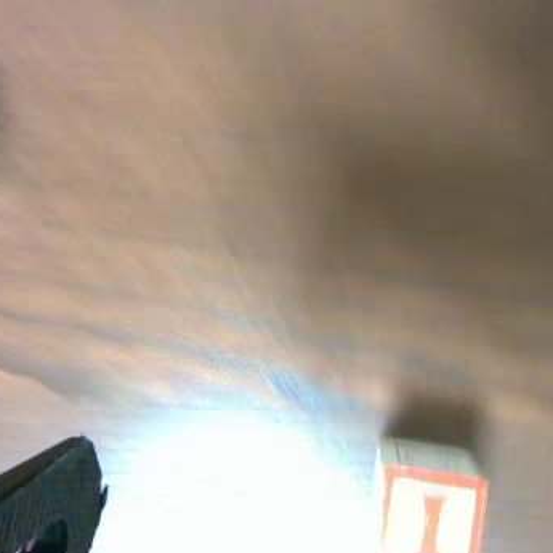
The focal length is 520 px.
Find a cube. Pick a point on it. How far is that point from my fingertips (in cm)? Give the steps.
Where the fingertips would meet: pixel (343, 477), depth ≈ 9.5 cm
Cube: pixel (433, 488), depth ≈ 15.0 cm
Forward = object depth - fingertip depth = 15.0 - 9.5 = 5.5 cm
Right of the fingertips ≈ 2.6 cm
Down from the fingertips ≈ 2.3 cm
Straight-line distance = √(forward² + right² + down²) = √(5.5² + 2.6² + 2.3²) = 6.5 cm
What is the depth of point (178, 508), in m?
0.183
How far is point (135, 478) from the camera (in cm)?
18.4
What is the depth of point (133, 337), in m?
0.186
